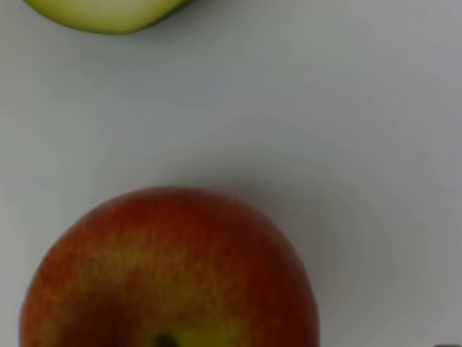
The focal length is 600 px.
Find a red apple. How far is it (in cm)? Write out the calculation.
Position in the image: (168, 328)
Edges: (20, 325), (317, 325)
Apparent size = 317 - 20 = 297 px
Real size ≈ 7.3 cm
Distance from the camera = focal length · real size / apparent size = 600 · 7.3 / 297 = 14.7 cm
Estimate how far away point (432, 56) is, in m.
0.192
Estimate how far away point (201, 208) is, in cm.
14.7
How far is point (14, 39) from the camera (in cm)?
20.8
